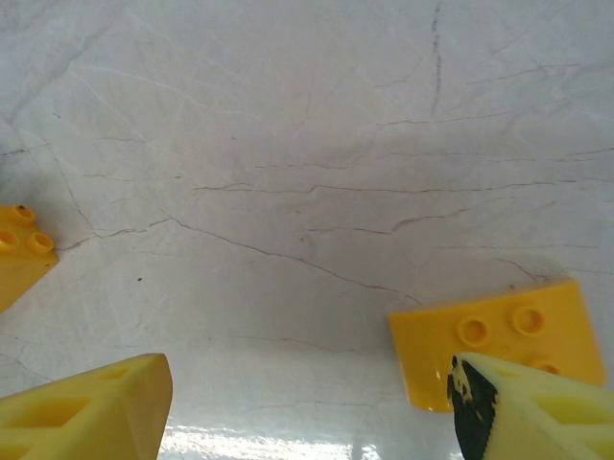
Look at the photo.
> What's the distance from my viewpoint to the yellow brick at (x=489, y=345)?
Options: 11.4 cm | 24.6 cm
11.4 cm
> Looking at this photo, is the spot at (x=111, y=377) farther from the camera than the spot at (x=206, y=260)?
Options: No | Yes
No
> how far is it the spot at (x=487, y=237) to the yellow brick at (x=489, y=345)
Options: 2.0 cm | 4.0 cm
4.0 cm
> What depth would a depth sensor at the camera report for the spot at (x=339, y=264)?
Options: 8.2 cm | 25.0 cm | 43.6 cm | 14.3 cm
14.3 cm
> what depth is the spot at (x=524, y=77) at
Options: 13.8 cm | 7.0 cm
13.8 cm
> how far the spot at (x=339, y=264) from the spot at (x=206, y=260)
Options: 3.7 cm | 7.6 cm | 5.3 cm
5.3 cm
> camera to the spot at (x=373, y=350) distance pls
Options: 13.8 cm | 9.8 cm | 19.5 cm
13.8 cm
